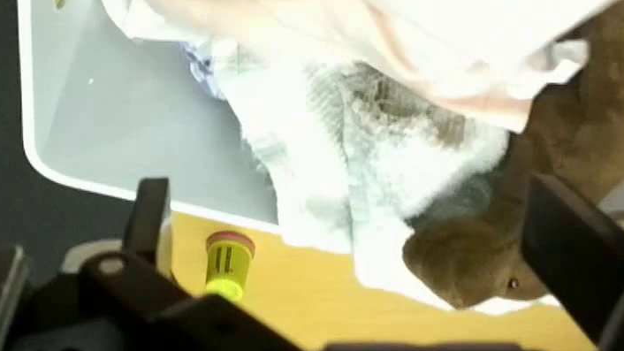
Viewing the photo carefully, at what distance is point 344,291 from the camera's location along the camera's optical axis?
713 mm

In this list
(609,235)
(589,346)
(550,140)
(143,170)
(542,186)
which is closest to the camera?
(609,235)

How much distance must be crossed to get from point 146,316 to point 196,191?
0.304 m

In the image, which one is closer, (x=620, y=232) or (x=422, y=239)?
(x=620, y=232)

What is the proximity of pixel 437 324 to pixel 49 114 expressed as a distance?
0.511 m

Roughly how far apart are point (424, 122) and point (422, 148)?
14mm

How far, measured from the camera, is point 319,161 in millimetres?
373

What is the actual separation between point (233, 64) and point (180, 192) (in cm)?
8.8

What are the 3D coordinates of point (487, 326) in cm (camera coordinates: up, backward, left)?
(-16.2, -73.8, -18.6)

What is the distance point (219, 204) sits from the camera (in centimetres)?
39.2

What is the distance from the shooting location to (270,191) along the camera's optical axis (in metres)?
0.406

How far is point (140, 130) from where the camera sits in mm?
415

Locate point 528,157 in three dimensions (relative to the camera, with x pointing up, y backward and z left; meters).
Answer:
(0.010, -0.354, -0.112)

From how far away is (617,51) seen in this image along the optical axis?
1.059 ft

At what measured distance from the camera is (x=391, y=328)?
0.757m

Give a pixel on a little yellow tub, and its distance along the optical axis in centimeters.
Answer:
(228,262), 65.1 centimeters

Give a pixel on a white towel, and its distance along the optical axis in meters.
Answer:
[319, 169], 0.376 meters

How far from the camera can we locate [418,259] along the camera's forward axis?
0.370m

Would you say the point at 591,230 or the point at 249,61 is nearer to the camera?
the point at 591,230
